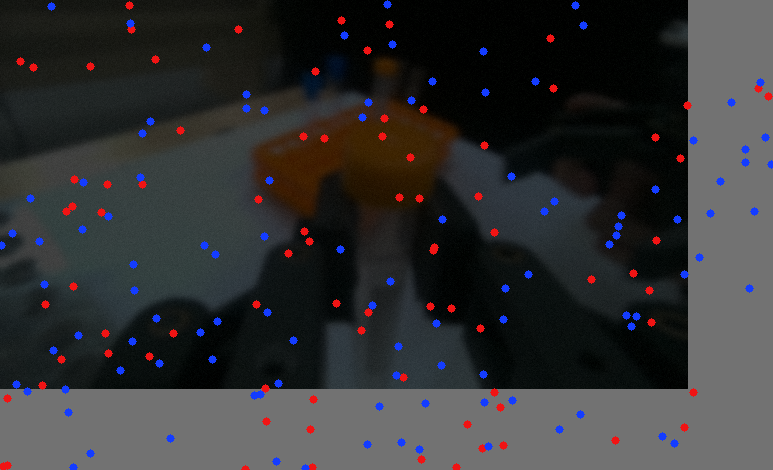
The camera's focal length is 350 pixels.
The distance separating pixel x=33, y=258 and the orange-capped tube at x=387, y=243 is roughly 7.4 inches.
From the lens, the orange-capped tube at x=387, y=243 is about 3.6 inches away.
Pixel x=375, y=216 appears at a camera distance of 3.5 inches.
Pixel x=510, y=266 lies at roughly 2.6 inches from the camera.
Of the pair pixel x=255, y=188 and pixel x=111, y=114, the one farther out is pixel x=111, y=114.
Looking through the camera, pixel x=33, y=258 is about 6.9 inches away.
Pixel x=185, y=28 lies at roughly 58.4 inches from the camera.
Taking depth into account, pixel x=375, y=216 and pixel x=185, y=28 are 67.2 inches apart.
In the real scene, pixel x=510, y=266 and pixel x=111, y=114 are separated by 84.5 inches, point to point.
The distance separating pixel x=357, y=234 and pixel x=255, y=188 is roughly 11.5 inches.
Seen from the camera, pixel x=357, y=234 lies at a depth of 3.6 inches.
